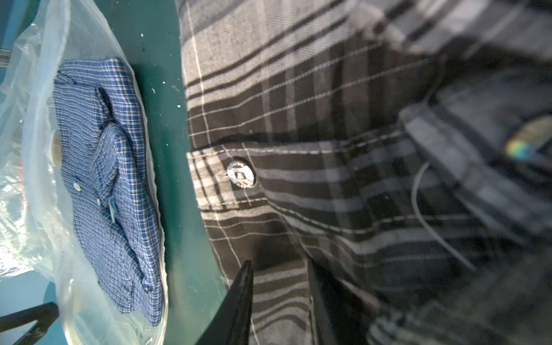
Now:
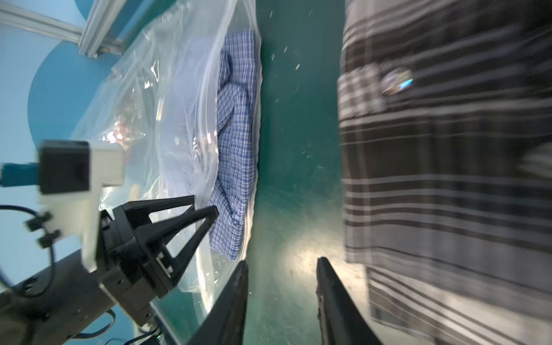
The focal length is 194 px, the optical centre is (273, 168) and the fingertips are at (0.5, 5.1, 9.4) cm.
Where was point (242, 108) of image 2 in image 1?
[125, 159]
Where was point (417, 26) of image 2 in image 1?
[249, 101]
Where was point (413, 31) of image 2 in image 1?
[247, 107]
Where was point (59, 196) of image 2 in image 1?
out of view
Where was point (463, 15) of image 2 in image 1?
[290, 97]
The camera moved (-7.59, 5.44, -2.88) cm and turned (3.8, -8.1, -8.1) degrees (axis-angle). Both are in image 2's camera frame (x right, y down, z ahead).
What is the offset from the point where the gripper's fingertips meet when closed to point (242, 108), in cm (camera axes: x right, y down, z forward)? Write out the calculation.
In image 1: (125, 159)
Lens distortion: small
Corrected for the turn = (125, 159) rotated by (-3.8, 8.1, 8.1) degrees = (166, 155)
Shift in x = 166 - 242 = -76 px
Pixels from centre = 166 - 273 = -107 px
Depth = (focal length × move right - pixels from centre × move ahead) / shift = (194 × (-7.59) - (-107) × (-2.88)) / (-76) = (-1472.46 - 308.16) / (-76) = -1780.62 / (-76) = 23.4 cm
Right of the camera ≈ -3.8 cm
Down from the camera ≈ -6.8 cm
Offset = (right, down, depth) - fingertips = (-3.8, -6.8, 23.4) - (0.5, 5.1, 9.4) = (-4.3, -11.9, 14.0) cm
Between the fingers? no
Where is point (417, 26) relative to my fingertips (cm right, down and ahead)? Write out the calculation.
In image 1: (249, 101)
Lens distortion: small
Corrected for the turn = (249, 101) rotated by (-3.8, 8.1, 8.1) degrees = (285, 115)
Shift in x = 285 - 417 = -132 px
Pixels from centre = 285 - 273 = 12 px
Depth = (focal length × move right - pixels from centre × move ahead) / shift = (194 × (-7.59) - 12 × (-2.88)) / (-132) = (-1472.46 - (-34.56)) / (-132) = -1437.9 / (-132) = 10.9 cm
Right of the camera ≈ 8.2 cm
Down from the camera ≈ -7.5 cm
Offset = (right, down, depth) - fingertips = (8.2, -7.5, 10.9) - (0.5, 5.1, 9.4) = (7.7, -12.6, 1.5) cm
Between the fingers? no
